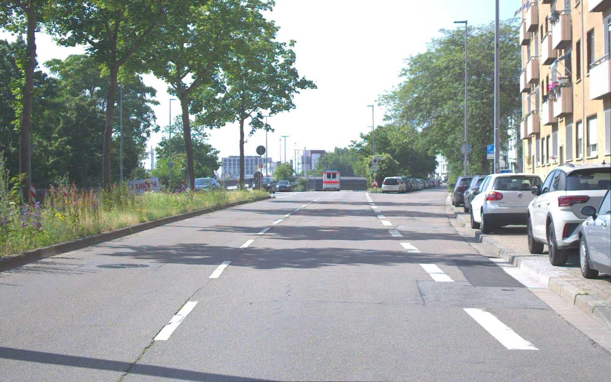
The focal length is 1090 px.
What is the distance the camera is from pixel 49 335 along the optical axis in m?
10.2

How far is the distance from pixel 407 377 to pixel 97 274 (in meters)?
8.66

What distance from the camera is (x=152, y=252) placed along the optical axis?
20.7 metres

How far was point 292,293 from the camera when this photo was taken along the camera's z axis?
13856 millimetres

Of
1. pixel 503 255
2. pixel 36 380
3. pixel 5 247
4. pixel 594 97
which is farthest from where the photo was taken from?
pixel 594 97

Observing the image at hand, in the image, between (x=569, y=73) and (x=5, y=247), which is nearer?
(x=5, y=247)

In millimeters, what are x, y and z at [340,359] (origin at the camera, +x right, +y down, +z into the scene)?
(307, 1436, 9150)

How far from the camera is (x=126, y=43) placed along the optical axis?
32.1 meters

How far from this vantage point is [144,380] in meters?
8.10

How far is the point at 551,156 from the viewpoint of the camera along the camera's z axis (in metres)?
55.2

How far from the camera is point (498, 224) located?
26.8 m

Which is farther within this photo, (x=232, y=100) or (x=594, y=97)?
(x=232, y=100)

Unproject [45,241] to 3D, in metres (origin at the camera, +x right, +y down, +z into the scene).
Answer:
(-4.66, 0.98, 19.72)

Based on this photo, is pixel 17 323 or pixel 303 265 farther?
pixel 303 265

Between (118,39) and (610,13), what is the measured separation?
1551cm

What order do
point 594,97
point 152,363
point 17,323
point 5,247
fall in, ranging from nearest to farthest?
point 152,363, point 17,323, point 5,247, point 594,97

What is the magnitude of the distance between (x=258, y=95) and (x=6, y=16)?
36866 millimetres

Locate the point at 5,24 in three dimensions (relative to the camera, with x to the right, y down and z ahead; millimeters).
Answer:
(-7036, -3822, 25735)

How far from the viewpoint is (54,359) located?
8922 mm

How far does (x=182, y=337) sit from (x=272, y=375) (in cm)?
200

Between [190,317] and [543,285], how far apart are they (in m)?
5.96

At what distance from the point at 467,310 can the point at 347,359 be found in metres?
3.59

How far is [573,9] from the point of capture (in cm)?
4367
